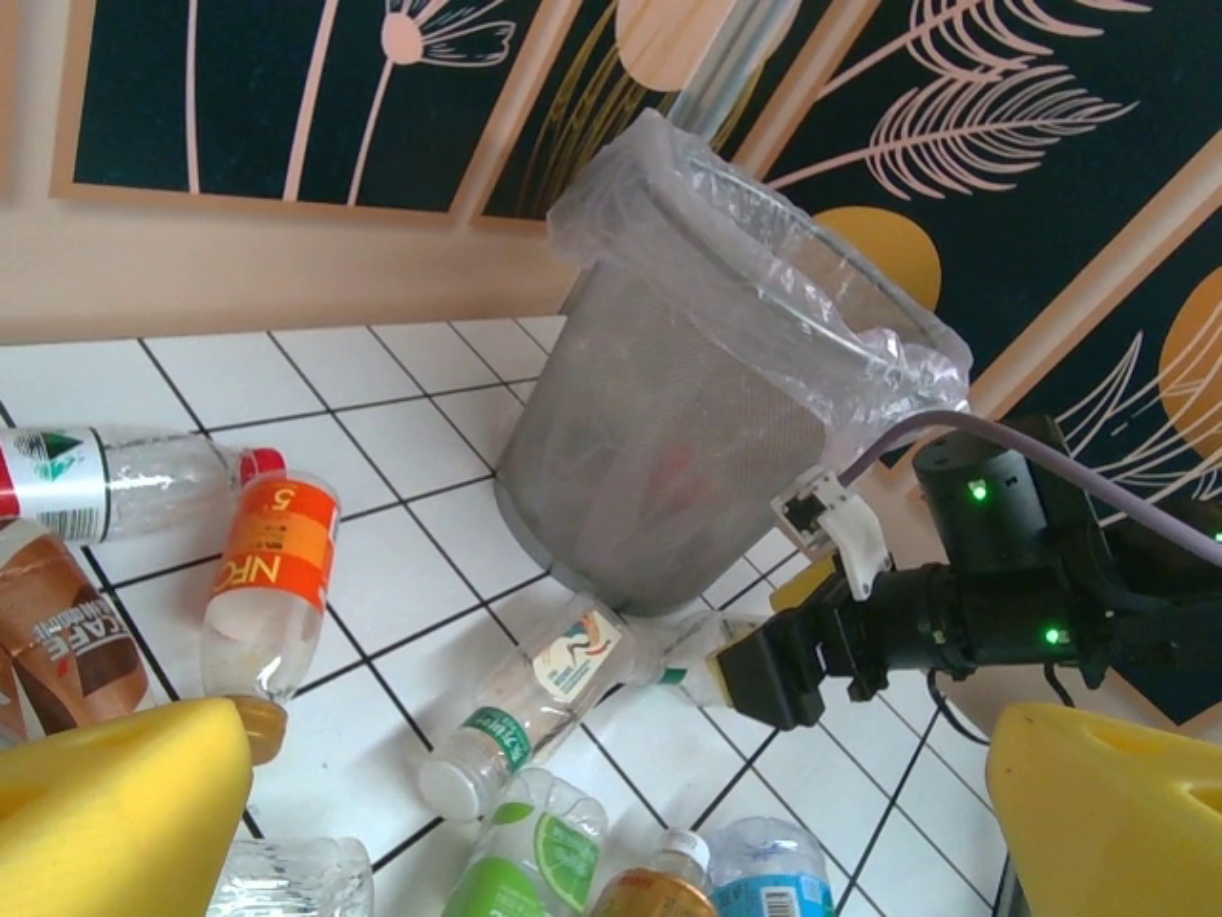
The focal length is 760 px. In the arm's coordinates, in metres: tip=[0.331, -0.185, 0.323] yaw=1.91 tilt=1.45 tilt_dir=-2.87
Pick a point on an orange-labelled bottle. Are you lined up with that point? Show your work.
Orange-labelled bottle: at (270, 572)
Going straight down, the gripper lands: below the image
Gap right in the image ≈ -0.066 m
Gap up in the image ≈ 0.232 m
Image right, in the arm's axes = (cos(yaw), sin(yaw)) = (cos(1.91), sin(1.91)) = (-0.333, 0.943)
Image up, in the arm's axes = (-sin(yaw), cos(yaw)) = (-0.943, -0.333)
Move = gap right × image right + gap up × image up = -0.066 × (-0.333, 0.943) + 0.232 × (-0.943, -0.333) = (-0.197, -0.139) m
New position = tip + move = (0.331, -0.185) + (-0.197, -0.139) = (0.134, -0.324) m
Length of the move = √((-0.197)² + (-0.139)²) = 0.241 m
Lined up (within 0.02 m)? 0.241 ≥ 0.02, so no
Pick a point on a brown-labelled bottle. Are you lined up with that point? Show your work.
Brown-labelled bottle: at (54, 631)
Going straight down, the gripper lands: below the image
Gap right in the image ≈ -0.132 m
Gap up in the image ≈ 0.162 m
Image right, in the arm's axes = (cos(yaw), sin(yaw)) = (cos(1.91), sin(1.91)) = (-0.333, 0.943)
Image up, in the arm's axes = (-sin(yaw), cos(yaw)) = (-0.943, -0.333)
Move = gap right × image right + gap up × image up = -0.132 × (-0.333, 0.943) + 0.162 × (-0.943, -0.333) = (-0.109, -0.178) m
New position = tip + move = (0.331, -0.185) + (-0.109, -0.178) = (0.222, -0.363) m
Length of the move = √((-0.109)² + (-0.178)²) = 0.209 m
Lined up (within 0.02 m)? 0.209 ≥ 0.02, so no
